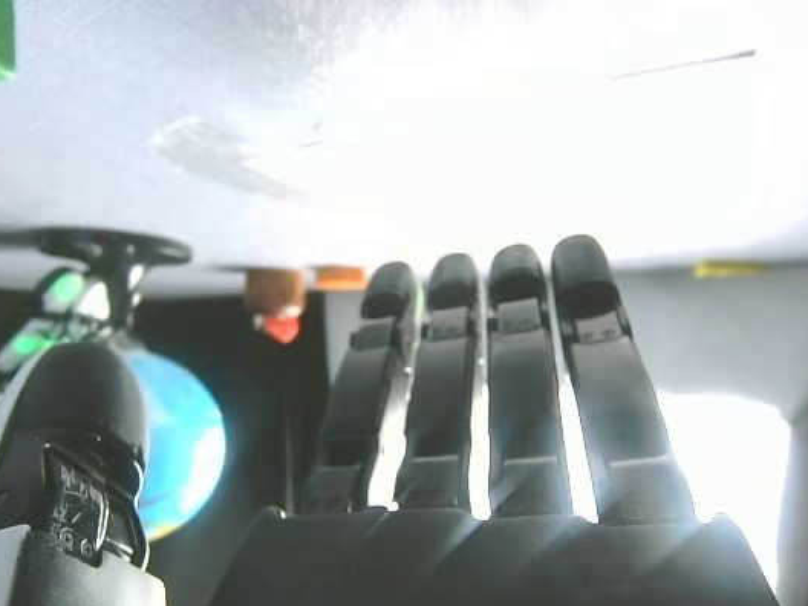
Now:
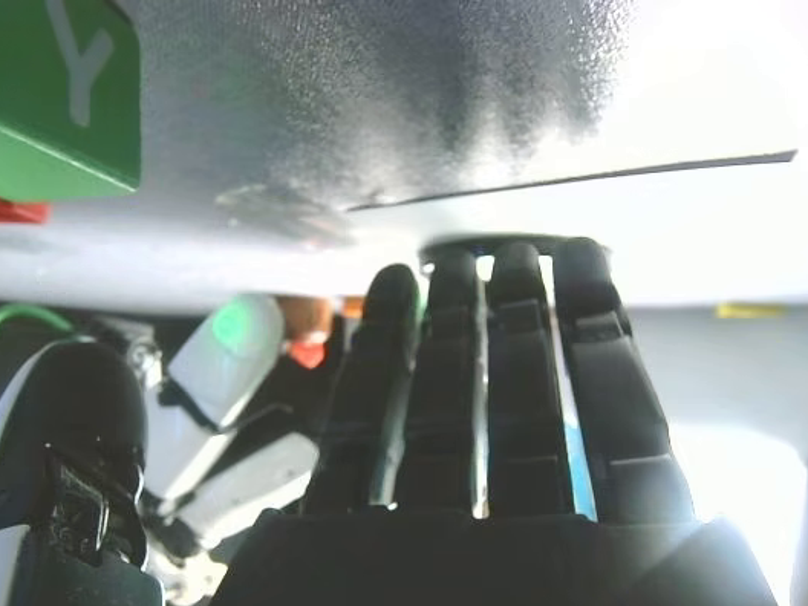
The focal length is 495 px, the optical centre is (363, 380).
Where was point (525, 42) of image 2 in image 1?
out of view
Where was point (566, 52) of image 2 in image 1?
out of view
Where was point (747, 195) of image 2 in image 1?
[708, 115]
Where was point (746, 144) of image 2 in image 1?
[700, 44]
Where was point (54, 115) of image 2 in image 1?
out of view
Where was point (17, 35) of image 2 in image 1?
out of view
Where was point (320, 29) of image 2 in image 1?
out of view
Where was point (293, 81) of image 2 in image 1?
out of view
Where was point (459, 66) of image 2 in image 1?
out of view
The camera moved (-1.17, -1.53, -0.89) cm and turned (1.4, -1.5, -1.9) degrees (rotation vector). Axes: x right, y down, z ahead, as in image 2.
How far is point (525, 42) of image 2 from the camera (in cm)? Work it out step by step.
Match in image 1: out of view, so can't triangulate
Estimated depth ≈ 9.0 cm
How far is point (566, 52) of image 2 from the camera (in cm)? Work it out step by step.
Match in image 1: out of view, so can't triangulate
Estimated depth ≈ 9.2 cm
